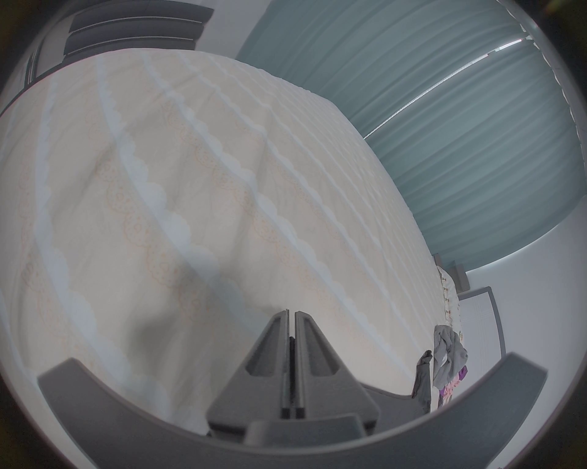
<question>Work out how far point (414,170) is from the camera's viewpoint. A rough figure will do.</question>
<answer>1.03 m</answer>
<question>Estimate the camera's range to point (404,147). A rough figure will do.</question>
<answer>0.99 m</answer>
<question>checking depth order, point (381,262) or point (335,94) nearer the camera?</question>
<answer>point (381,262)</answer>
